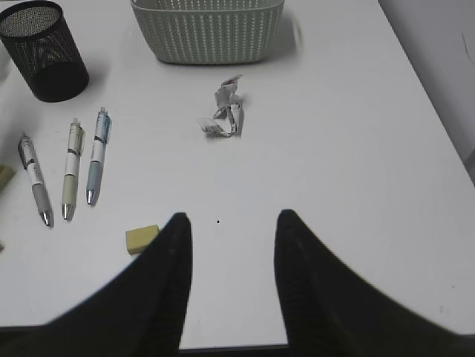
lateral move to align with the eraser near [139, 238]	0.091 m to the left
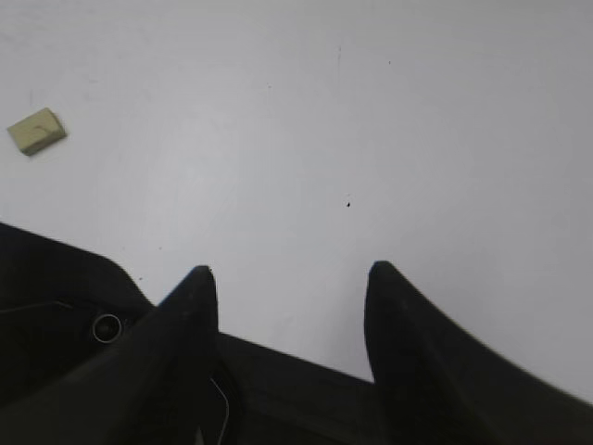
lateral move to align with the tan eraser	0.176 m to the left
